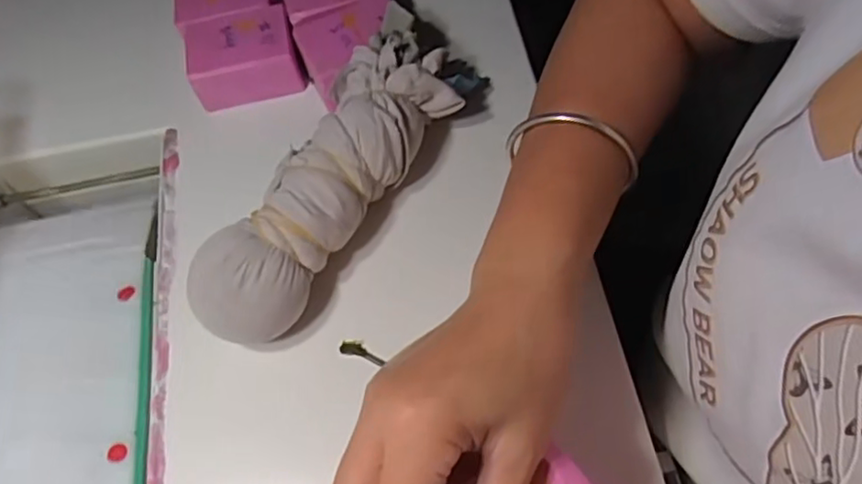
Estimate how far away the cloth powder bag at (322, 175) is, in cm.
37.7
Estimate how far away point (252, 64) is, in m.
0.418
